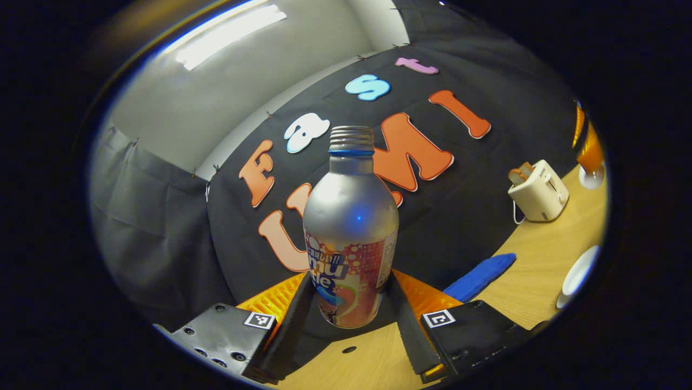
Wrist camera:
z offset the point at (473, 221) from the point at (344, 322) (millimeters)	331
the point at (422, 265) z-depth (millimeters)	452
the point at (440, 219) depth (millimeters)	476
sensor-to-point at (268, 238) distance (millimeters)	616
